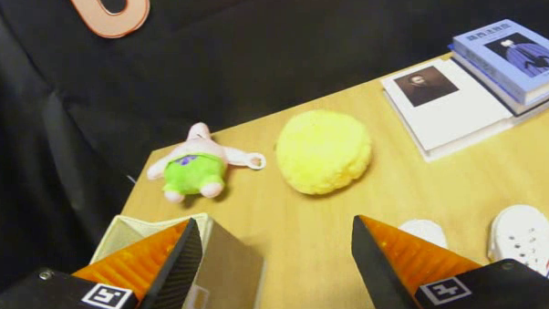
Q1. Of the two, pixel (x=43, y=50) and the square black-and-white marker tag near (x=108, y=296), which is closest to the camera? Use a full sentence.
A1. In the depth comparison of pixel (x=43, y=50) and the square black-and-white marker tag near (x=108, y=296), the closer one is the square black-and-white marker tag near (x=108, y=296).

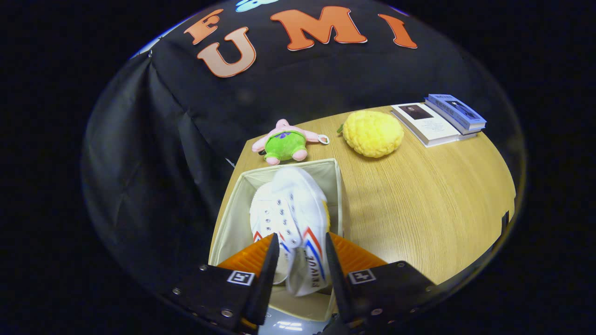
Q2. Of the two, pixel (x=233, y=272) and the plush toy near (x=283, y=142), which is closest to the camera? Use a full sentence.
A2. In the depth comparison of pixel (x=233, y=272) and the plush toy near (x=283, y=142), the closer one is pixel (x=233, y=272).

